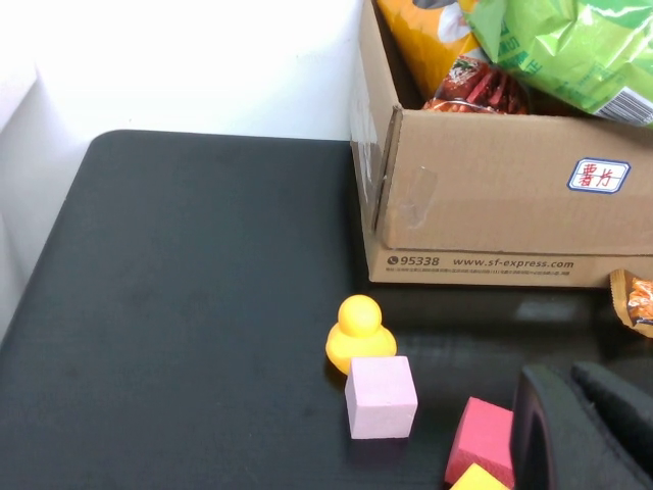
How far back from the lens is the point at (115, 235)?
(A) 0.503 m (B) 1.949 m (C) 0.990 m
A
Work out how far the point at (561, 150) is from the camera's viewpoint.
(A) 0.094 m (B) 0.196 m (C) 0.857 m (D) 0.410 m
D
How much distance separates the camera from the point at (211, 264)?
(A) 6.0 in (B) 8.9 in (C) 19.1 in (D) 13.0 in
C
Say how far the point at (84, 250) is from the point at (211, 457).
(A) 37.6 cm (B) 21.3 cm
B
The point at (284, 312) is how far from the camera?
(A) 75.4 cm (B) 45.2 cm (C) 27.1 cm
B
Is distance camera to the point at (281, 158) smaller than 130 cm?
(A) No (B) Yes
B
